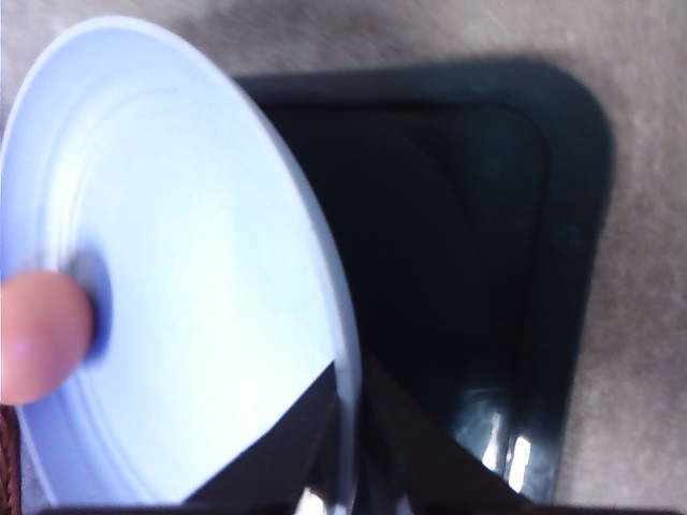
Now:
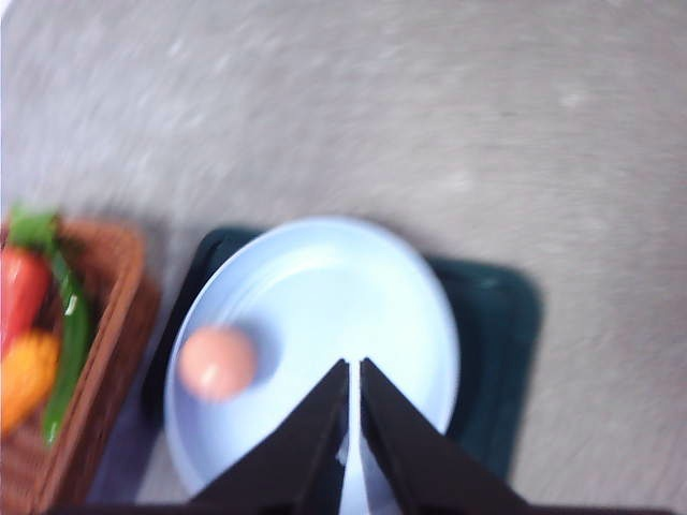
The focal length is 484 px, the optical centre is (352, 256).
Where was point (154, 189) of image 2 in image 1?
out of view
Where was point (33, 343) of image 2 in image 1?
out of view
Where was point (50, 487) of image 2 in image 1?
out of view
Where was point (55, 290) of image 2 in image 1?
out of view
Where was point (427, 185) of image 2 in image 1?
out of view
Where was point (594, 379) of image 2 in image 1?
out of view
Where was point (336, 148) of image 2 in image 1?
out of view
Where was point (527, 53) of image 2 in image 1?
out of view
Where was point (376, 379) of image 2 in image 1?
on the gripper
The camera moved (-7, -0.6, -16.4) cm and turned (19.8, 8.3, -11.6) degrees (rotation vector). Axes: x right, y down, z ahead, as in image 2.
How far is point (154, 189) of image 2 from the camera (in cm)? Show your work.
Match in image 1: out of view, so can't triangulate
Depth by eye ≈ 46.2 cm
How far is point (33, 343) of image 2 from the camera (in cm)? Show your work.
Match in image 1: out of view, so can't triangulate
Depth by eye ≈ 37.9 cm
